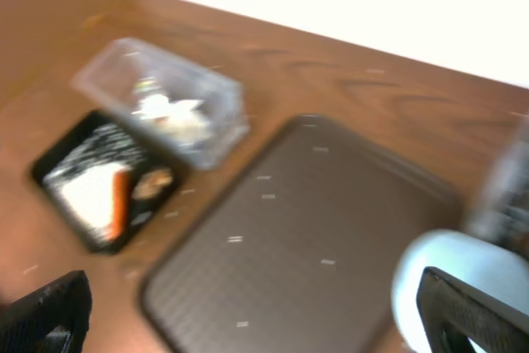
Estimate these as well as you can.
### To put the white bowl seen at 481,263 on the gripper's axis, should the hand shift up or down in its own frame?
down

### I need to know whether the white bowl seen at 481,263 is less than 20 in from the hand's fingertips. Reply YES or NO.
YES

